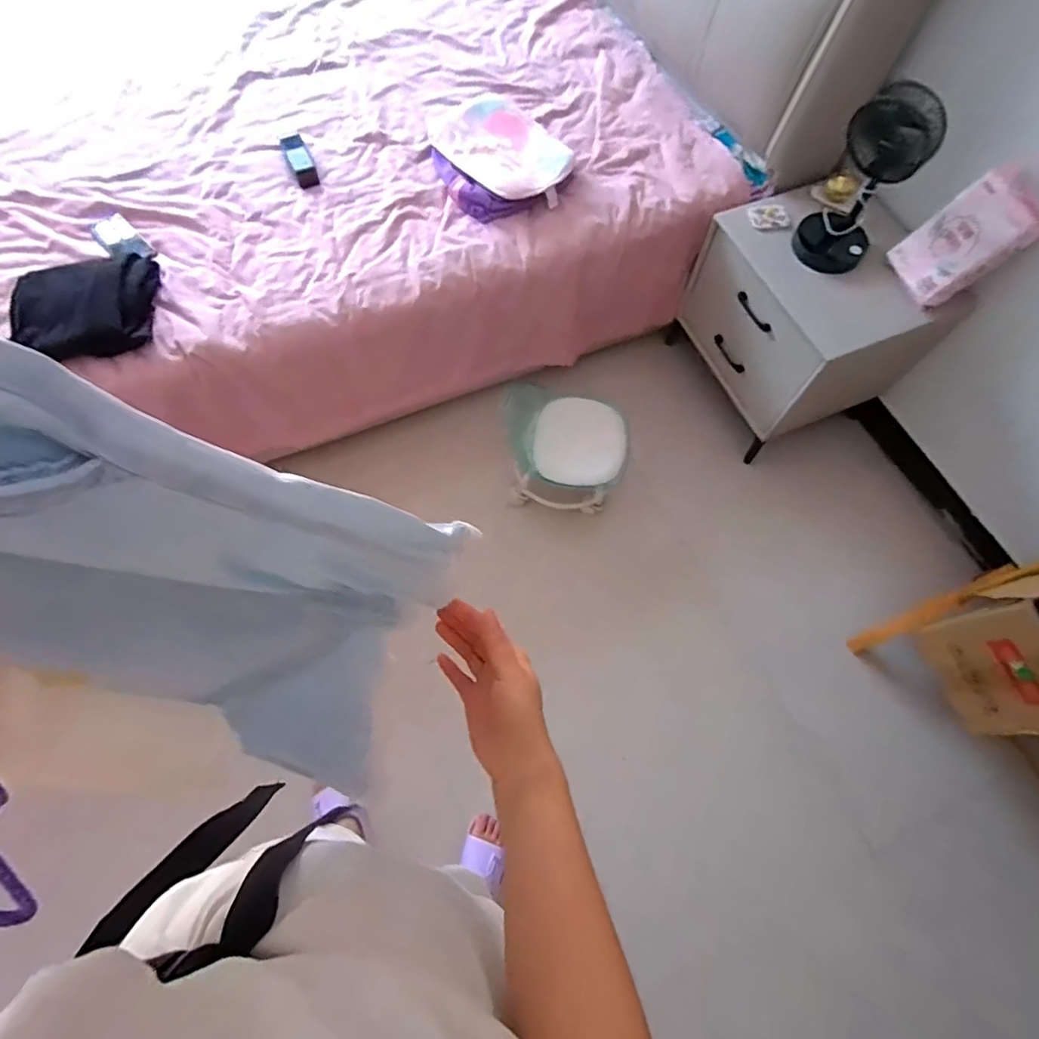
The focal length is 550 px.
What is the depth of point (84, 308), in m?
1.079
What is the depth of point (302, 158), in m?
1.316
